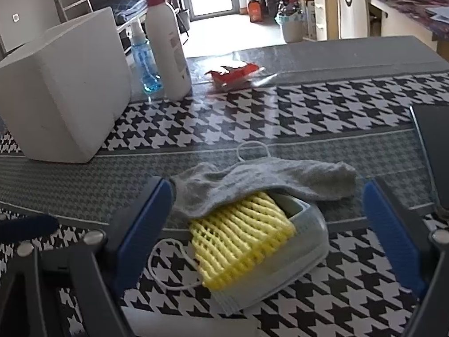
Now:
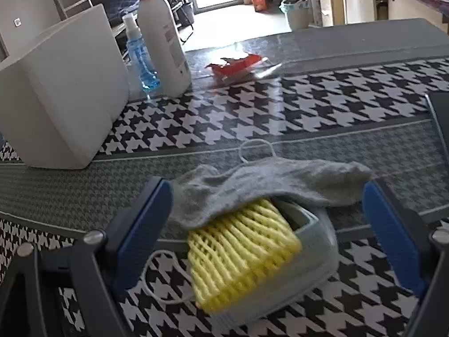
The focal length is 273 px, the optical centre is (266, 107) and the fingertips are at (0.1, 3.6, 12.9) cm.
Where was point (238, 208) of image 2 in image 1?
[238, 200]
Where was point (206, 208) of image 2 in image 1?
[207, 200]
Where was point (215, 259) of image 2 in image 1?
[218, 244]
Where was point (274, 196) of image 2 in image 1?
[270, 189]
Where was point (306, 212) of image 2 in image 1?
[300, 201]
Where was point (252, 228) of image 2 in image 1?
[251, 216]
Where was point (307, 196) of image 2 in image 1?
[299, 190]
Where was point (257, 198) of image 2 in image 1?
[255, 191]
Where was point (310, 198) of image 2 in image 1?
[302, 192]
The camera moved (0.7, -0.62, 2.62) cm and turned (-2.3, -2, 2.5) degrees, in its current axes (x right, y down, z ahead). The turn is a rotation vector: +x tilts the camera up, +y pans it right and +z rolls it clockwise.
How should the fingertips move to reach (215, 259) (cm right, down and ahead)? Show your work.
In image 1: (218, 244)
Lens distortion: too large to triangulate
Depth by eye ≈ 13.8 cm
Right of the camera ≈ -2.9 cm
Down from the camera ≈ 8.8 cm
From the fingertips = (right, down, depth) − fingertips = (-2.9, 8.8, 13.8) − (0.1, 3.6, 12.9) = (-3.0, 5.2, 0.9) cm
If I closed now, would that point be between the fingertips? no
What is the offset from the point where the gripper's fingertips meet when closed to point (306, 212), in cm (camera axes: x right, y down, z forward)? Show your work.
In image 1: (300, 201)
Lens distortion: small
Without the rotation = (300, 201) rotated by (2.3, 2, -2.5) degrees = (313, 188)
Shift in y = 188 − 212 = -24 px
Pixels from centre = 188 − 107 = 81 px
Depth = (focal length × move down − pixels from centre × move ahead) / shift = (273 × (-0.62) − 81 × 2.62) / (-24) = (-169.26 − 212.22) / (-24) = -381.48 / (-24) = 15.9 cm
Right of the camera ≈ 2.5 cm
Down from the camera ≈ 6.5 cm
From the fingertips = (right, down, depth) − fingertips = (2.5, 6.5, 15.9) − (0.1, 3.6, 12.9) = (2.4, 2.9, 3.0) cm
If I closed now, would that point be between the fingertips? no
